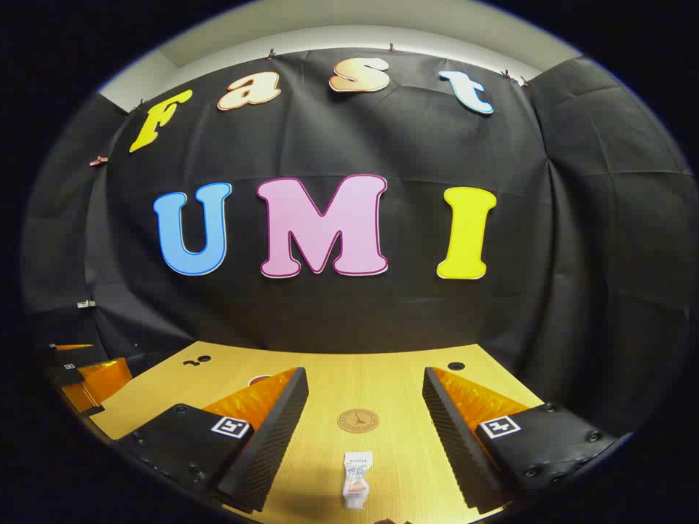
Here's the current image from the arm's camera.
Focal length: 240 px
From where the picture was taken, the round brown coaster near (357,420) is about 16 inches away.
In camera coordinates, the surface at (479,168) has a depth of 24 inches.
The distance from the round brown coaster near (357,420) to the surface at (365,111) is 37 inches.
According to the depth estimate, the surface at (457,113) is 22 inches from the camera.
